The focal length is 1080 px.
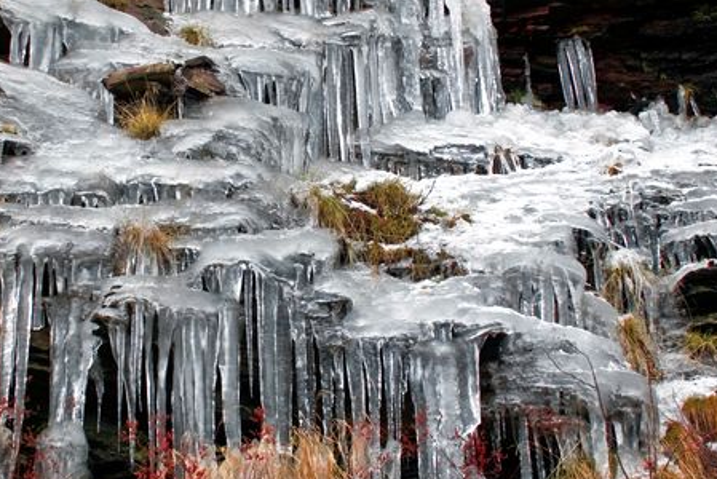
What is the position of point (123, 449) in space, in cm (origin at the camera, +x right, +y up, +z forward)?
(-105, -93, 480)

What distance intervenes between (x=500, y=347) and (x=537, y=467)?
528 mm

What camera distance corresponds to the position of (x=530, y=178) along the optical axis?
6294 millimetres

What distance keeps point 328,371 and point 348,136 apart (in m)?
2.19

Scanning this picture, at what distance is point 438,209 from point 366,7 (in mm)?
2123

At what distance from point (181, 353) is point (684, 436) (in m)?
2.17

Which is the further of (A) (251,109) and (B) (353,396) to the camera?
(A) (251,109)

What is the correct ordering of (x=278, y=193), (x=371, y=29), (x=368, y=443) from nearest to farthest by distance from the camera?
(x=368, y=443) < (x=278, y=193) < (x=371, y=29)

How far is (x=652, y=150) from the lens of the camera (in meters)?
6.98

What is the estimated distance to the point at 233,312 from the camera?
4.77 meters

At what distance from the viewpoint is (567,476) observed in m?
4.66

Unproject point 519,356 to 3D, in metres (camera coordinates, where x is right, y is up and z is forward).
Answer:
(0.70, -0.51, 4.85)

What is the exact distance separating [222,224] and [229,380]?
0.76 m

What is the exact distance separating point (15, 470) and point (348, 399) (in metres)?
1.47

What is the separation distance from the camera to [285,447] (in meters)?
4.60

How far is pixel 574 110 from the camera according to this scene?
8.08 metres

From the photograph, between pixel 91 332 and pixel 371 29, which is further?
pixel 371 29

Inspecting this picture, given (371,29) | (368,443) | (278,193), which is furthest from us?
(371,29)

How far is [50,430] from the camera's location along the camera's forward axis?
4.63 meters

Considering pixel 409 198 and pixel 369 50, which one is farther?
pixel 369 50

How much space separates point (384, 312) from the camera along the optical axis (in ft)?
15.9

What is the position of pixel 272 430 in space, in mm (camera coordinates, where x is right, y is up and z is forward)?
(-370, -802, 4618)

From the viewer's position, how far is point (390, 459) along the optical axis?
4.66 metres
